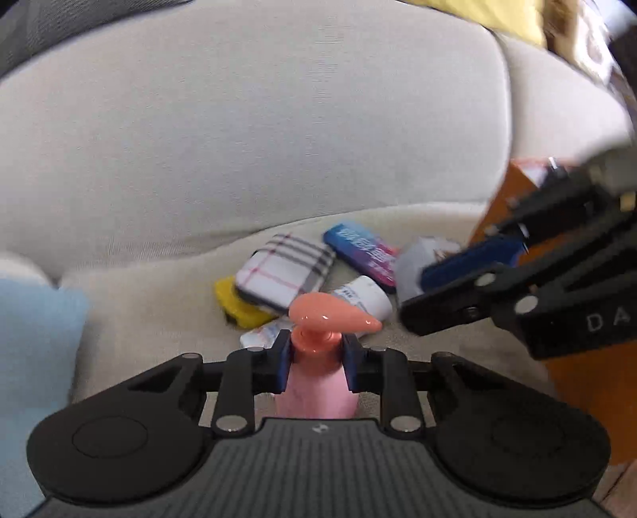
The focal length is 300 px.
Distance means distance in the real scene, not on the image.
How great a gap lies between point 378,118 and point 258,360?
30.7 cm

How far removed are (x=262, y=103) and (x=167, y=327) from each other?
233 millimetres

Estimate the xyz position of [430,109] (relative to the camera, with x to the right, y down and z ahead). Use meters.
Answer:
(0.142, -0.203, 0.322)

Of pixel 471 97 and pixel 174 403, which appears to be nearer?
pixel 174 403

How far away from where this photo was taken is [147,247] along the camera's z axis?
0.978ft

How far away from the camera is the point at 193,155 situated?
270 mm

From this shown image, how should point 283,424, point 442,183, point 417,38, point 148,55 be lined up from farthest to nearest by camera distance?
point 442,183 → point 417,38 → point 148,55 → point 283,424

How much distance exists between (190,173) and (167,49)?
0.14m

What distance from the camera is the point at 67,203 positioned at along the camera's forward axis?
0.24 meters

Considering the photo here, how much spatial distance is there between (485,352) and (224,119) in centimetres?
32.8

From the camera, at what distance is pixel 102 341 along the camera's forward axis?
207 mm

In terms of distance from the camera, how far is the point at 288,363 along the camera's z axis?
4.39 inches

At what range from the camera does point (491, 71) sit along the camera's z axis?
1.054ft

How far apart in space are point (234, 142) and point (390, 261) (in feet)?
0.64

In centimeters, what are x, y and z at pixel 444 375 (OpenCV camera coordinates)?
(3.7, 3.2, 7.9)

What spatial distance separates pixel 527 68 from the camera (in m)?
0.33

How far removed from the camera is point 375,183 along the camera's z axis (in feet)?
1.15

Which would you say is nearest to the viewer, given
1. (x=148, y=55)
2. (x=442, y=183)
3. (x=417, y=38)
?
(x=148, y=55)

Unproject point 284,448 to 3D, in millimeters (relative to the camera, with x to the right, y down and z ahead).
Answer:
(-8, 38, 55)

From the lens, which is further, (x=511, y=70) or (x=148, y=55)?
(x=511, y=70)

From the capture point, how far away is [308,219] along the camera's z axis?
33.9 centimetres

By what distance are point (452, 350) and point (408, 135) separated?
0.26 meters

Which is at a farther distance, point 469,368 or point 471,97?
point 471,97
